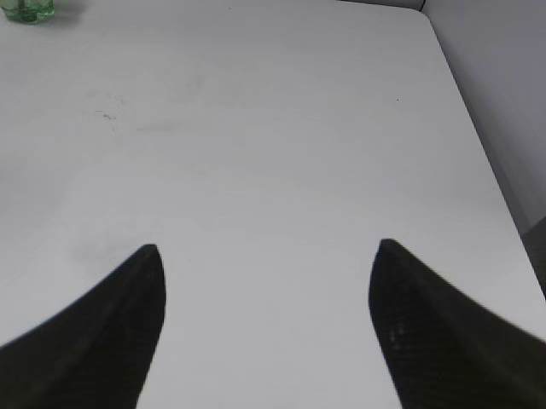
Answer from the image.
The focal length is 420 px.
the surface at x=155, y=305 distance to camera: 11.0cm.
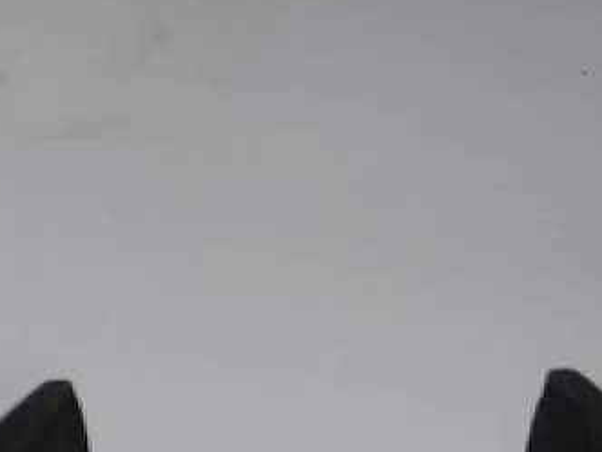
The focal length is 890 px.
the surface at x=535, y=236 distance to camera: 41.6cm.
